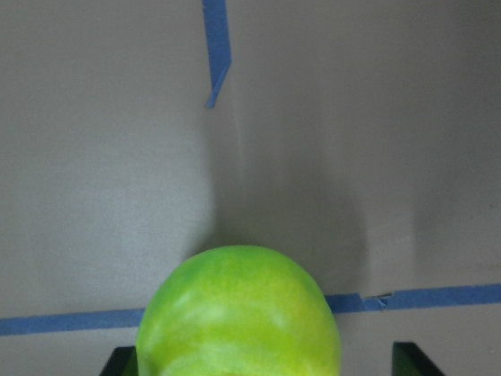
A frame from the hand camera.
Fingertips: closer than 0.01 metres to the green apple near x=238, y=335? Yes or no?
no
